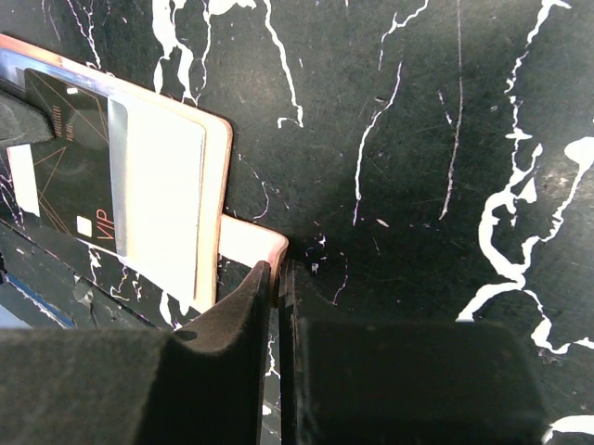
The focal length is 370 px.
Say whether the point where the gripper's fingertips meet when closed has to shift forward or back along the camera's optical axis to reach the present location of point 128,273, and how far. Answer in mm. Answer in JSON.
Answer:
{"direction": "forward", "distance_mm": 72}

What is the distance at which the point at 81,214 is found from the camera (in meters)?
0.212

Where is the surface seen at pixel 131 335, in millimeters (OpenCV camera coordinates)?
(-15, 10, 33)

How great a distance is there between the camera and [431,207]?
4.49 inches

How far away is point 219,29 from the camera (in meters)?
0.125

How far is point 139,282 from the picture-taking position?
219 mm

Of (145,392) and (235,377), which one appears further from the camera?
(235,377)

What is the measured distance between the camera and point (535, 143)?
9.4 cm

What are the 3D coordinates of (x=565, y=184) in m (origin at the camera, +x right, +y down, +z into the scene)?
(0.070, -0.011, 0.094)

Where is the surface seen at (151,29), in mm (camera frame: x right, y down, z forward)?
(-56, -76, 139)

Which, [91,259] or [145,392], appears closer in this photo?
[145,392]

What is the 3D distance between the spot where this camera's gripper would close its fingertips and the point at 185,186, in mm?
53

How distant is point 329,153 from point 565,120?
6.5 cm

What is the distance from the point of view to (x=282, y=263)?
0.152 metres

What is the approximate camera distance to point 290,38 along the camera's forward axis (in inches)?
4.49

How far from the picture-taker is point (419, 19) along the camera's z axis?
0.312ft

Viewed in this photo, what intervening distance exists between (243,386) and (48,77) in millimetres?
179

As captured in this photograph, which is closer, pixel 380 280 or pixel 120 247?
pixel 380 280

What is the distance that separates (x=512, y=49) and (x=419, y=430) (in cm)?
9.4

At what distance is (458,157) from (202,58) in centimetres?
9.5

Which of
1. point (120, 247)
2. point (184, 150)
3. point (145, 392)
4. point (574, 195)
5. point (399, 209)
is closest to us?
point (145, 392)

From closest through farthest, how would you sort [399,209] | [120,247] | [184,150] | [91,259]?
[399,209], [184,150], [120,247], [91,259]

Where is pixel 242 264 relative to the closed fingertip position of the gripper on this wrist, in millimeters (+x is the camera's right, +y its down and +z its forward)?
(-17, 1, 15)

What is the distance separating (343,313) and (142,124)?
0.117 m

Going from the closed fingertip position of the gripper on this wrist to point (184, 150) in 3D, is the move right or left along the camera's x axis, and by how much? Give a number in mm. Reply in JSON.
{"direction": "left", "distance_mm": 39}

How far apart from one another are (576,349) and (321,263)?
0.282ft

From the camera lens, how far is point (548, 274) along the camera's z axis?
10.5 centimetres
